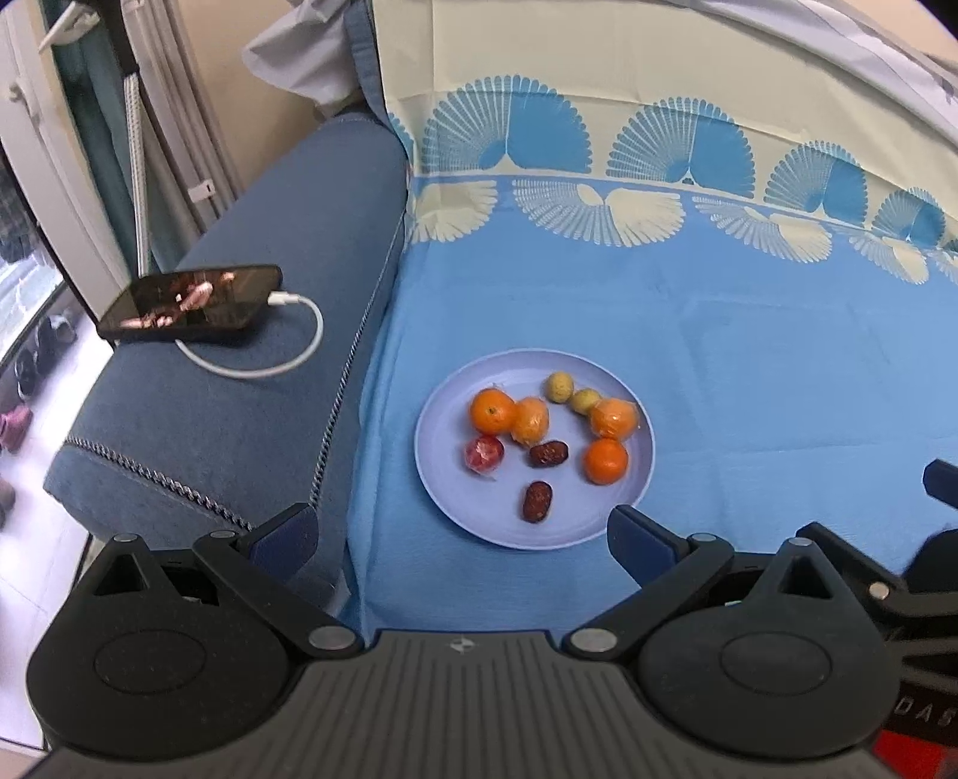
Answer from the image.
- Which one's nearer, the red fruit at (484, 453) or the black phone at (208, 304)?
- the black phone
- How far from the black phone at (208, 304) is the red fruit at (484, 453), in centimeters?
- 24.6 cm
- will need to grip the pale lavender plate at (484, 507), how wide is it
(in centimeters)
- 20.2 cm
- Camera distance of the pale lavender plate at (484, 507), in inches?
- 13.8 in
